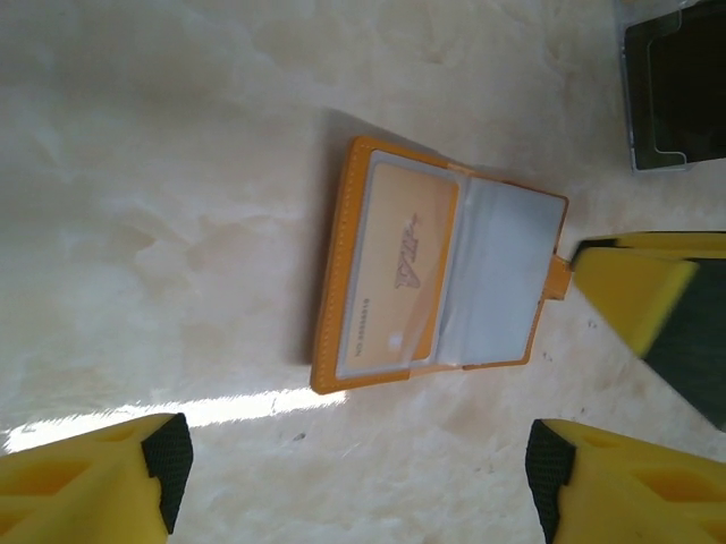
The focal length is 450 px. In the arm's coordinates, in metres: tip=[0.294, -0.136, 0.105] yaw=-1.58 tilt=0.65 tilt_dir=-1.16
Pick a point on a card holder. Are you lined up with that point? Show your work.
Card holder: pixel (442, 266)
Going straight down, the gripper lands at: (219, 324)
Gap right in the picture ~ 0.102 m
Gap up in the picture ~ 0.014 m
Picture right, in the arm's axes = (cos(yaw), sin(yaw)) = (cos(-1.58), sin(-1.58)) = (-0.009, -1.000)
Picture up, in the arm's axes = (-sin(yaw), cos(yaw)) = (1.000, -0.009)
Move = gap right * picture right + gap up * picture up = 0.102 * (-0.009, -1.000) + 0.014 * (1.000, -0.009) = (0.013, -0.102) m
Target = tip + move = (0.294, -0.136) + (0.013, -0.102) = (0.307, -0.238) m
Length of the move = sqrt(0.013**2 + (-0.102)**2) = 0.103 m
Lined up (within 0.02 m)? 0.103 >= 0.02, so no
